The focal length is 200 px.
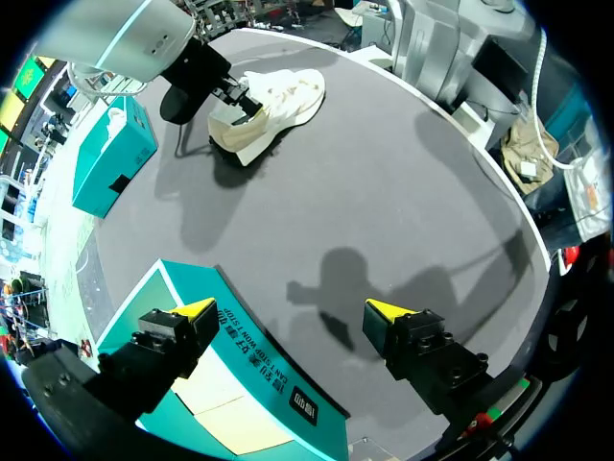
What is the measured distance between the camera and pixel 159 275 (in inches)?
7.91

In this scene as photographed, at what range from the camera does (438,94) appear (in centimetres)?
54.9

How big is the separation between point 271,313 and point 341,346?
0.409 ft

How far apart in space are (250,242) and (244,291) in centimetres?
8.4

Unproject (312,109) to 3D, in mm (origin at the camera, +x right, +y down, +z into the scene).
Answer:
(24, -249, 370)

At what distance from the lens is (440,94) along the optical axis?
0.544 meters

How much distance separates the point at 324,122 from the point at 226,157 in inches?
8.35

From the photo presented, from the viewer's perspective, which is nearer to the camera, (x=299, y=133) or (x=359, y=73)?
(x=299, y=133)

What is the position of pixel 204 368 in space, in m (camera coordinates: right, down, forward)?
(-0.178, 0.257, 0.282)

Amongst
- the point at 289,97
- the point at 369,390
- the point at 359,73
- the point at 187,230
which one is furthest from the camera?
the point at 359,73

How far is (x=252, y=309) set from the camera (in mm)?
310

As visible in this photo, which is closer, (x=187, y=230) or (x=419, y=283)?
(x=419, y=283)

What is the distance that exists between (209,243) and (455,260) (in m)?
0.450

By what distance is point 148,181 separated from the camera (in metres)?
0.411

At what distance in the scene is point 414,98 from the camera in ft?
1.244

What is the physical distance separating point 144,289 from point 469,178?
2.003 ft

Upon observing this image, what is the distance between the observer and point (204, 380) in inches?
10.80

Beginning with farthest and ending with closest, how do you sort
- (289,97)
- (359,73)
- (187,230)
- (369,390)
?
(359,73), (187,230), (289,97), (369,390)

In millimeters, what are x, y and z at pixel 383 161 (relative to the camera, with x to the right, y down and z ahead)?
(155, -128, 344)

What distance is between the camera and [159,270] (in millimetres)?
197

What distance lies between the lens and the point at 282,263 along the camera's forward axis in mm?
322

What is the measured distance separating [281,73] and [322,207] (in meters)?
0.282

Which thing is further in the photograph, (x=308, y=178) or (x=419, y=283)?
(x=308, y=178)
